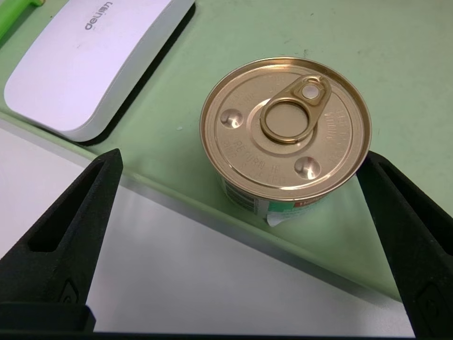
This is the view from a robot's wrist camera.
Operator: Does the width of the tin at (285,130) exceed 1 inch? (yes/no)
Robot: Yes
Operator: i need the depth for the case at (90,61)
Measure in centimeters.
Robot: 15.4 centimeters, roughly.
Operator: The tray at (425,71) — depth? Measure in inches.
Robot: Around 6.5 inches.
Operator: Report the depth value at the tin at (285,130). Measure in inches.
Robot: It's about 4.4 inches away.
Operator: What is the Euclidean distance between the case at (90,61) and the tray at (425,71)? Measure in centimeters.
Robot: Around 17.8 centimeters.
